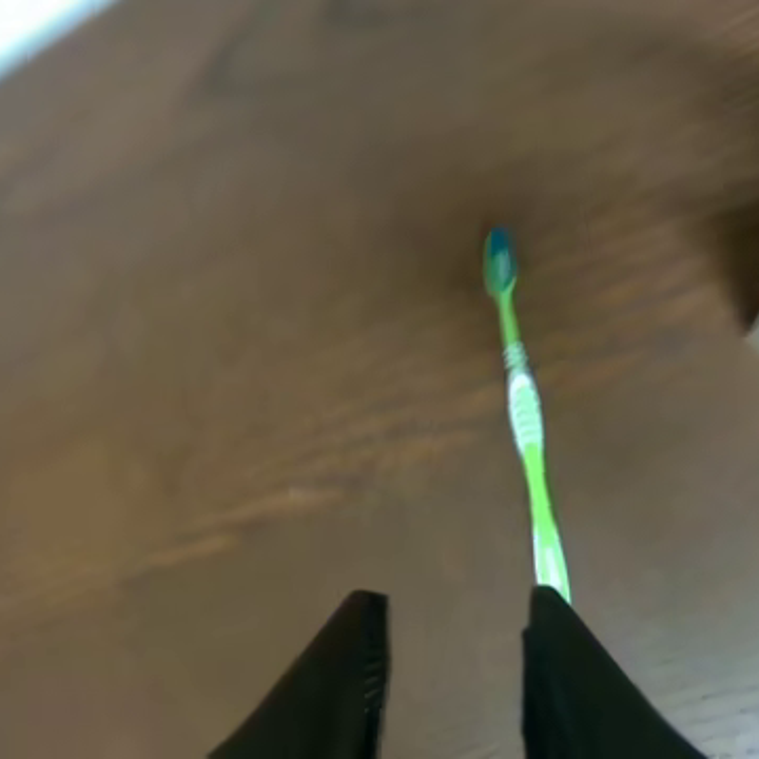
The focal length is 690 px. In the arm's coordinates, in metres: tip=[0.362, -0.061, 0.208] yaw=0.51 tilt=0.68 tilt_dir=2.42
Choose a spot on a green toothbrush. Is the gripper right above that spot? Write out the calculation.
Green toothbrush: at (500, 262)
Going straight down, the gripper lands at: (561, 544)
Offset right in the picture ~ -0.025 m
Offset up in the picture ~ 0.130 m
Picture right, in the arm's axes = (cos(yaw), sin(yaw)) = (cos(0.51), sin(0.51)) = (0.873, 0.488)
Picture up, in the arm's axes = (-sin(yaw), cos(yaw)) = (-0.488, 0.873)
Move = offset right * picture right + offset up * picture up = -0.025 * (0.873, 0.488) + 0.130 * (-0.488, 0.873) = (-0.085, 0.101) m
New position = tip + move = (0.362, -0.061) + (-0.085, 0.101) = (0.277, 0.040) m
Distance to move = sqrt((-0.085)**2 + 0.101**2) = 0.132 m
Lined up (within 0.02 m)? 0.132 >= 0.02, so no
